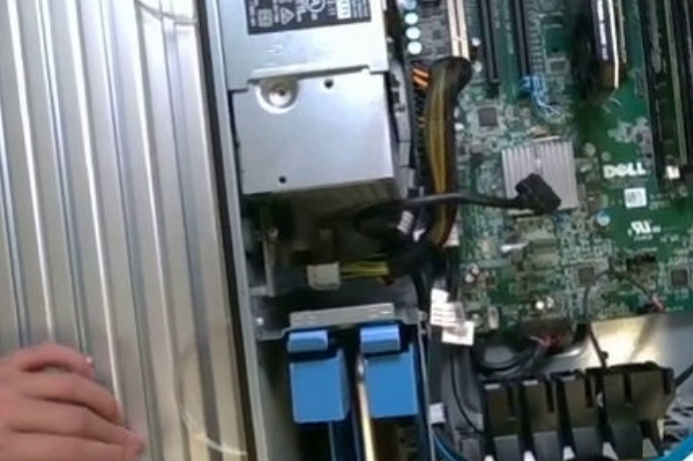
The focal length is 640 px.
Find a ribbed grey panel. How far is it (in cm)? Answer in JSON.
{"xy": [70, 125], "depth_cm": 43.5}
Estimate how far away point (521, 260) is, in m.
0.41
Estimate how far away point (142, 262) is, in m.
0.44
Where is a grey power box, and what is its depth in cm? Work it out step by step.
Location: (315, 125)
Edge pixels: (224, 50), (385, 35)
Apparent span = √((385 − 224)² + (50 − 35)²) = 162 px
Actual span ≈ 6.6 cm
Depth = focal length × actual span / apparent span = 640 × 6.6 / 162 = 26.1 cm
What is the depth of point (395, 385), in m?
0.27
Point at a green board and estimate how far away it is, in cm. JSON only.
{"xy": [620, 192], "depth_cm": 40.7}
